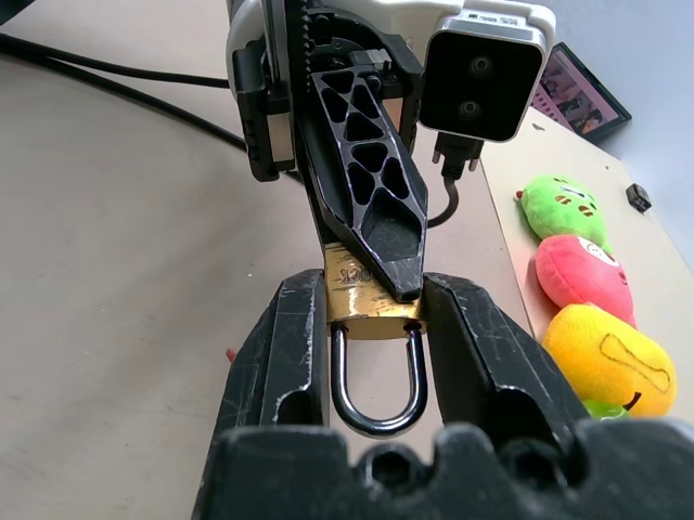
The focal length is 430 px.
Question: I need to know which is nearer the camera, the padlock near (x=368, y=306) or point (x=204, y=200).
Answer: the padlock near (x=368, y=306)

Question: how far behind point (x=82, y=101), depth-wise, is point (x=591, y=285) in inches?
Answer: 3.3 inches

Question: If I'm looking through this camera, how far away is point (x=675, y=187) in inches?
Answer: 25.8 inches

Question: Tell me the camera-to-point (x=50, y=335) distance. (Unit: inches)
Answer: 6.5 inches

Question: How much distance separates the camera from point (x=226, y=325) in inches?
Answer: 8.1 inches

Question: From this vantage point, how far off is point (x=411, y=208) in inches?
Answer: 4.3 inches

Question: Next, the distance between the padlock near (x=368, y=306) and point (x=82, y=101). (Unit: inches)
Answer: 8.9 inches

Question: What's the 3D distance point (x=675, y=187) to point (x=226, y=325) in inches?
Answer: 29.0 inches

